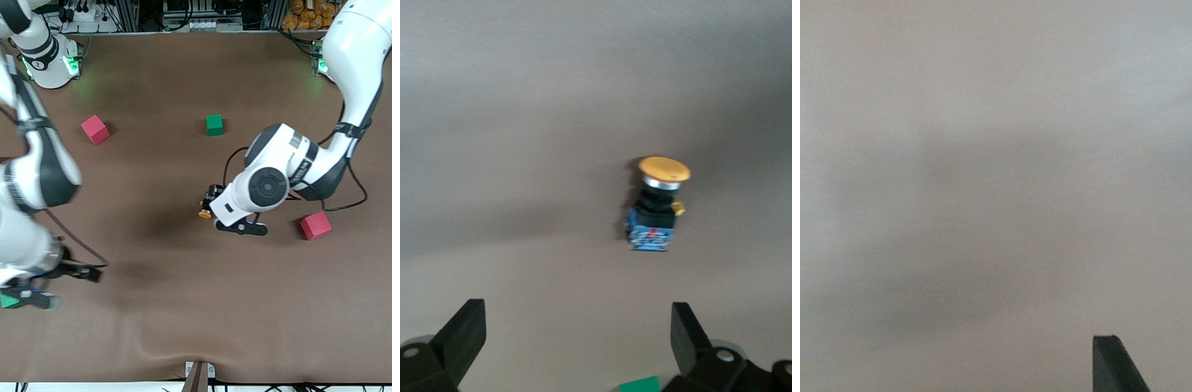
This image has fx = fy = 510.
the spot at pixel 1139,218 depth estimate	354 millimeters.
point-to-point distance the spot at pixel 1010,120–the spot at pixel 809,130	150 millimeters.
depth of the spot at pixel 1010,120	353 millimeters.
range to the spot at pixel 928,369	389 millimeters.
